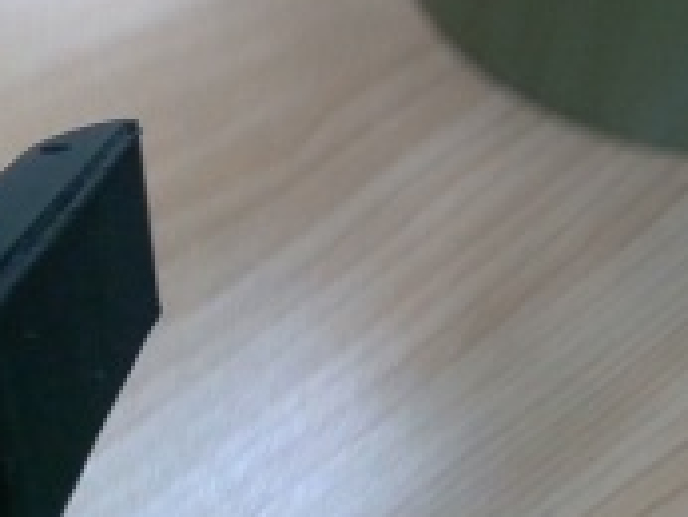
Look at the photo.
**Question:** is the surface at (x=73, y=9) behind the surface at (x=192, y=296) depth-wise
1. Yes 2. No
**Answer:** 1

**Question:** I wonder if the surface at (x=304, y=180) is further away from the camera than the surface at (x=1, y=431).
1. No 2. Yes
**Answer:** 2

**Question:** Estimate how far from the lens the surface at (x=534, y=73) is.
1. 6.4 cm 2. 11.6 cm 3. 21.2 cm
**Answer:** 3

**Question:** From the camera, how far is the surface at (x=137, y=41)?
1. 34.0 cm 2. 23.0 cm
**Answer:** 2

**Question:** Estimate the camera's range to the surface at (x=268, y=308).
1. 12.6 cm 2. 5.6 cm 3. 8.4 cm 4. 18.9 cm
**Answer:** 4

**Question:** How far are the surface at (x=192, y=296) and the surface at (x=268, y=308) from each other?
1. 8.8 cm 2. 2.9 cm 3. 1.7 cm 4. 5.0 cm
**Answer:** 3

